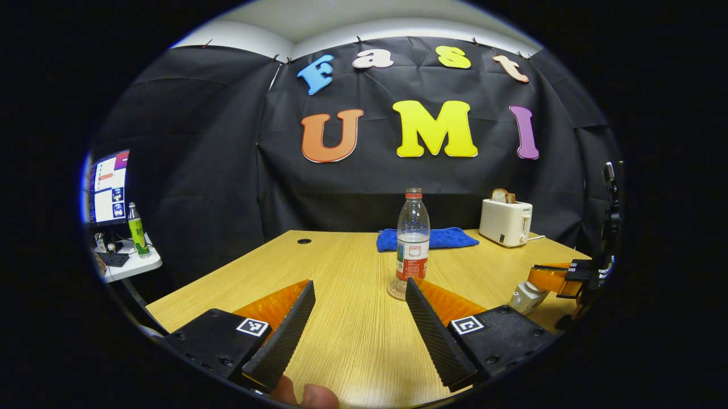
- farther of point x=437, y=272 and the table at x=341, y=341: Point x=437, y=272
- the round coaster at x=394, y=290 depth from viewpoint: 29.6cm
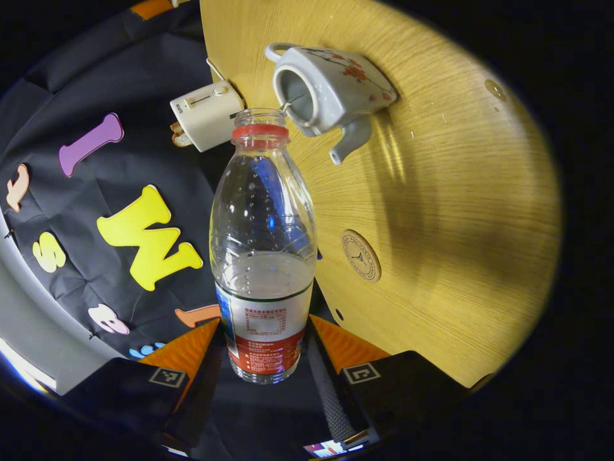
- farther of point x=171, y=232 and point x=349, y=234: Point x=171, y=232
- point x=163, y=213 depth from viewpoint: 50.4cm
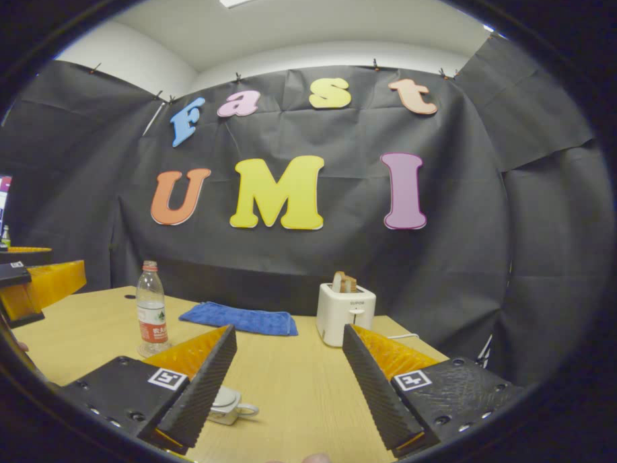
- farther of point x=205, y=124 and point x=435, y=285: Point x=205, y=124
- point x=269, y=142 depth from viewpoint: 80.8cm
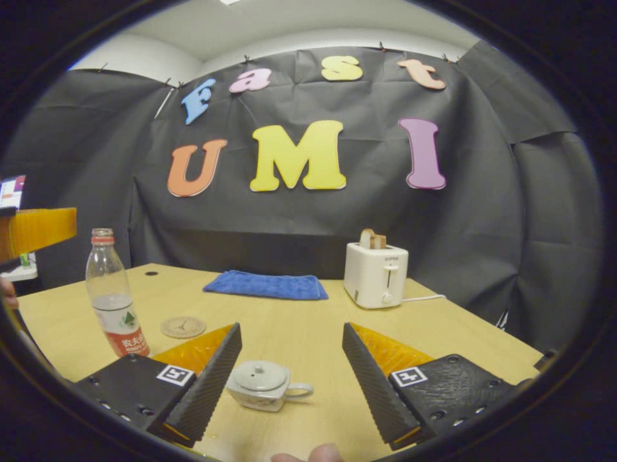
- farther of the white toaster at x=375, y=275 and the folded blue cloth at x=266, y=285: The folded blue cloth
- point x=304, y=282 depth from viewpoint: 62.9cm
